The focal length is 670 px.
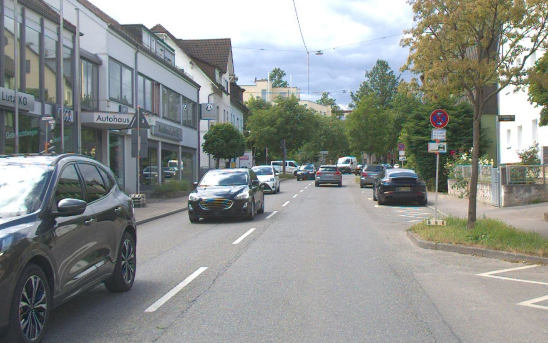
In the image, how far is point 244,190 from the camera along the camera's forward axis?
61.9 feet

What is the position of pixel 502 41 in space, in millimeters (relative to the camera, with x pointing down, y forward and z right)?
(-2435, 12946, 4498)

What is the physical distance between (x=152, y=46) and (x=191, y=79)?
6.86 meters

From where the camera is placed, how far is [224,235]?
47.7ft

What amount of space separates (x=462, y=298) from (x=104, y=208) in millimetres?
4120

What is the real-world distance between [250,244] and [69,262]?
6.15m

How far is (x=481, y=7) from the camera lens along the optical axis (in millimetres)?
11486

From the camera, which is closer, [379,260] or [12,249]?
[12,249]

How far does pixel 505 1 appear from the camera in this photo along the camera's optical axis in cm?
1128

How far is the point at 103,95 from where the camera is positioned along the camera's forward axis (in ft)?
103

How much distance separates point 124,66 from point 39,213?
30319 mm

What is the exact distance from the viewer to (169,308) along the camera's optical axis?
7.11 m

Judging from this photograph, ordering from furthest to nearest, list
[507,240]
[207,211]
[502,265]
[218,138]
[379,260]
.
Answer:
1. [218,138]
2. [207,211]
3. [507,240]
4. [379,260]
5. [502,265]

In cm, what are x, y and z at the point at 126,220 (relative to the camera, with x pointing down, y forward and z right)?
(58, 847, -182)

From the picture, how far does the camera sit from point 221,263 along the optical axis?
10182mm

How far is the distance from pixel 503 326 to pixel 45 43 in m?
21.9

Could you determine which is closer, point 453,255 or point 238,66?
point 453,255

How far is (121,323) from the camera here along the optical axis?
6.54m

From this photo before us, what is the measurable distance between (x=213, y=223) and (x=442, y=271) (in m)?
9.22

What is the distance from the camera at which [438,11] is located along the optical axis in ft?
46.4

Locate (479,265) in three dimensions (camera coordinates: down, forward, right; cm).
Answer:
(134, 989, 307)

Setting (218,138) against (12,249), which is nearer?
(12,249)

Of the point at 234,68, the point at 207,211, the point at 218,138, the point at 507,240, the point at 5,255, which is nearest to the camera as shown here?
the point at 5,255
